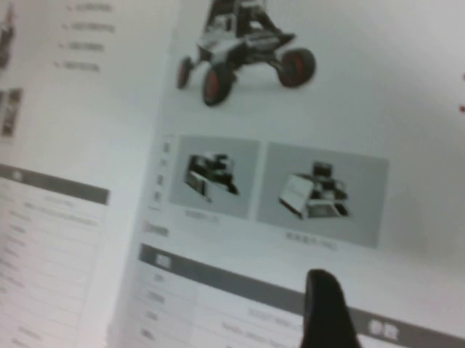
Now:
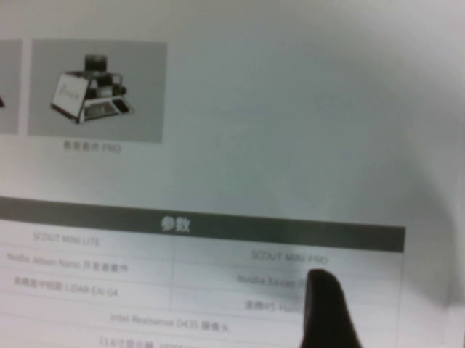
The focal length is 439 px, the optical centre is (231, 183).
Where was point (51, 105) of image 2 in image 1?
[279, 199]
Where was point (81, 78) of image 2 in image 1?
[308, 180]
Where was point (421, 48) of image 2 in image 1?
out of view
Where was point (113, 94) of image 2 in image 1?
[335, 198]
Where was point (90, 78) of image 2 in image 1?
[316, 181]
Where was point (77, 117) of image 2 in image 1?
[300, 213]
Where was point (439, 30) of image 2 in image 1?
out of view
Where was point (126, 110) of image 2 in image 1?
[345, 214]
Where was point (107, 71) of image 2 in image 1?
[332, 177]
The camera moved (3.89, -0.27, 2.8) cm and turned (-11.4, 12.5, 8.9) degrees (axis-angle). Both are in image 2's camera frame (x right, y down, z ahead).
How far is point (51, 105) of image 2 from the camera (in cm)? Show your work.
In image 1: (279, 199)
Lens distortion: small
Corrected for the turn = (279, 199) rotated by (11.4, -12.5, -8.9) degrees = (178, 111)
Disparity in x = 178 - 51 = 127 px
Pixels from centre = 178 - 231 = -53 px
Depth = (focal length · move right - pixels from centre · move ahead) / disparity = (439 · 3.89 - (-53) · 2.8) / 127 = (1707.71 - (-148.4)) / 127 = 1856.11 / 127 = 14.6 cm
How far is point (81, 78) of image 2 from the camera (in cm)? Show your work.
In image 1: (308, 180)
Lens distortion: small
Corrected for the turn = (308, 180) rotated by (11.4, -12.5, -8.9) degrees = (204, 87)
Disparity in x = 204 - 81 = 123 px
Pixels from centre = 204 - 231 = -27 px
Depth = (focal length · move right - pixels from centre · move ahead) / disparity = (439 · 3.89 - (-27) · 2.8) / 123 = (1707.71 - (-75.6)) / 123 = 1783.31 / 123 = 14.5 cm
